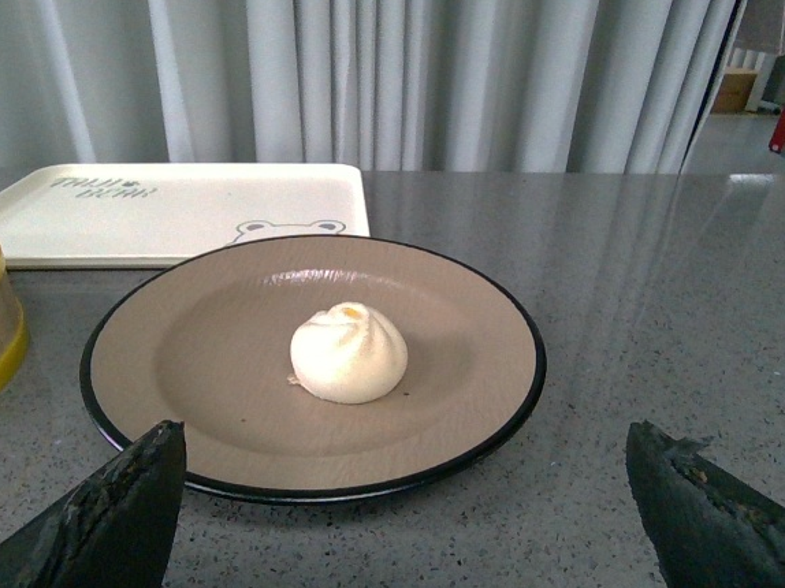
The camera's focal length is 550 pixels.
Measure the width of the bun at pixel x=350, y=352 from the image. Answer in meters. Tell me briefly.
The bun at pixel x=350, y=352 is approximately 0.058 meters in width.
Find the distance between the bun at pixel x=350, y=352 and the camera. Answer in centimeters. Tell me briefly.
From the lens, the bun at pixel x=350, y=352 is about 25.1 centimeters away.
